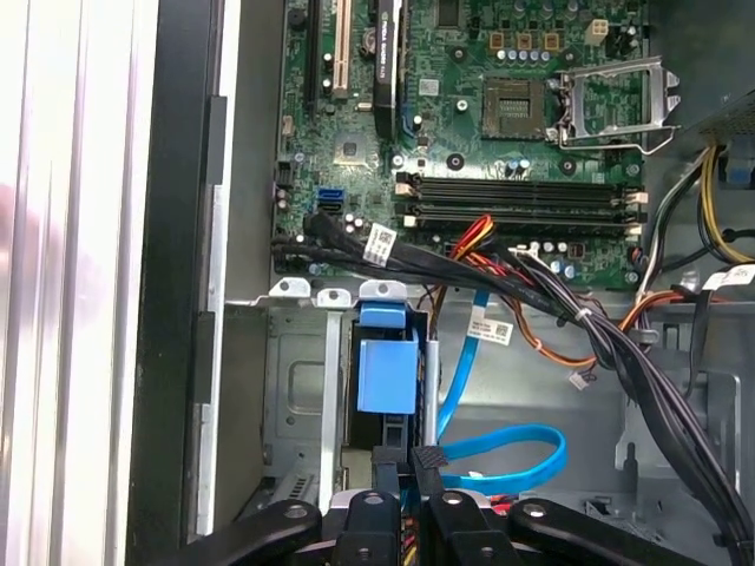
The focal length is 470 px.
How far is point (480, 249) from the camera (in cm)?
26.5
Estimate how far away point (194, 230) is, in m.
0.156
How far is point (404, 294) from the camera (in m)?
0.169
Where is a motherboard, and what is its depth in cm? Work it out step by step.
Location: (433, 114)
Edges: (280, 135), (641, 145)
Size in the image = sqrt((641 - 280)^2 + (145 - 135)^2) = 361 px
Actual size: about 23.3 cm
Depth = focal length * actual size / size in the image = 470 * 23.3 / 361 = 30.3 cm
